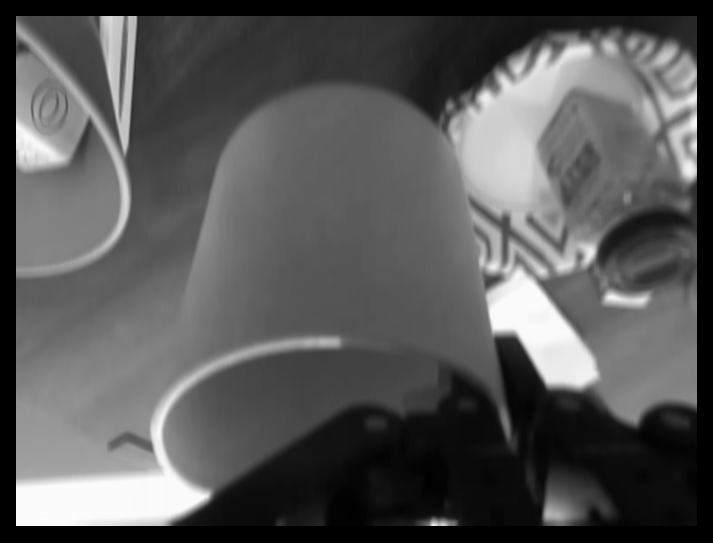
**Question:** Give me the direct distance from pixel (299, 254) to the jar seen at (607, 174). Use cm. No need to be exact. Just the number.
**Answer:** 20

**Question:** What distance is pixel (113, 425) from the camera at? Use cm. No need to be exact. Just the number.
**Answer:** 55

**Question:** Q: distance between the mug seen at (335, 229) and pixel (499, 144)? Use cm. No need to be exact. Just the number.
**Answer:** 24

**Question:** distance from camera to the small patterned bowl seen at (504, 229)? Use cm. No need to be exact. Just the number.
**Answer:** 39

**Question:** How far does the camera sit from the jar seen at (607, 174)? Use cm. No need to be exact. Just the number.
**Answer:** 30

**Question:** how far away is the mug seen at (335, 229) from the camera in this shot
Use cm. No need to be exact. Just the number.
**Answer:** 15

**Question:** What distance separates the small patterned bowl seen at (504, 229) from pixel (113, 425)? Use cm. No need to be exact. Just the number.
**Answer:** 37

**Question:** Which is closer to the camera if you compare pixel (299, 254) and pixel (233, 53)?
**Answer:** pixel (299, 254)

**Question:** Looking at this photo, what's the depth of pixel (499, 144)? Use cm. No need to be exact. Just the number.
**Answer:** 36

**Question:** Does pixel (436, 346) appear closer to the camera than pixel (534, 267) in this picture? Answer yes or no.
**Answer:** yes

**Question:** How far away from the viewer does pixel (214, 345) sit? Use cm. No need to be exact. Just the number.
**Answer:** 14

